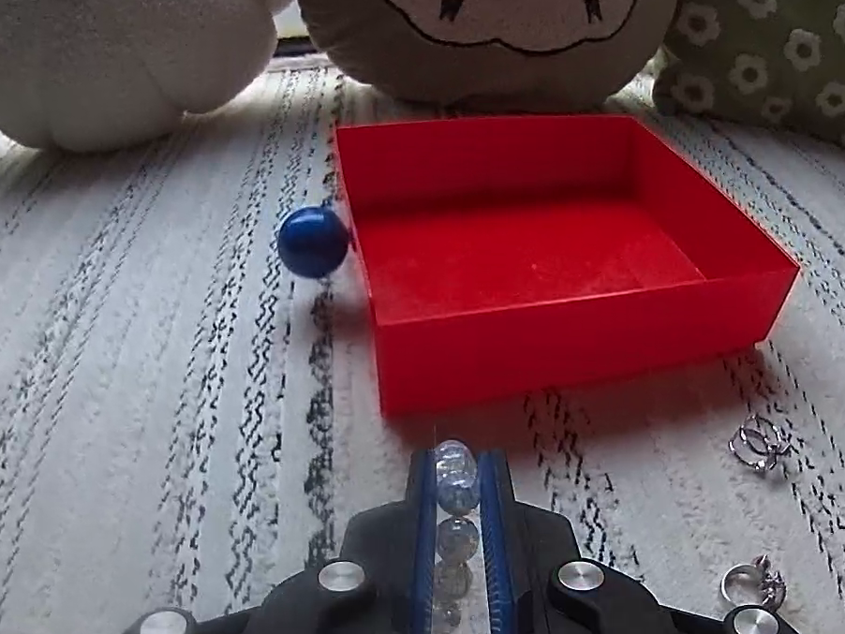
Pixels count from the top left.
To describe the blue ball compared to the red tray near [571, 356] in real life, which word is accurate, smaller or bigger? smaller
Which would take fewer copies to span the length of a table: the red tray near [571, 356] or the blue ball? the red tray
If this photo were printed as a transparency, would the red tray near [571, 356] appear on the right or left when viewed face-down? left
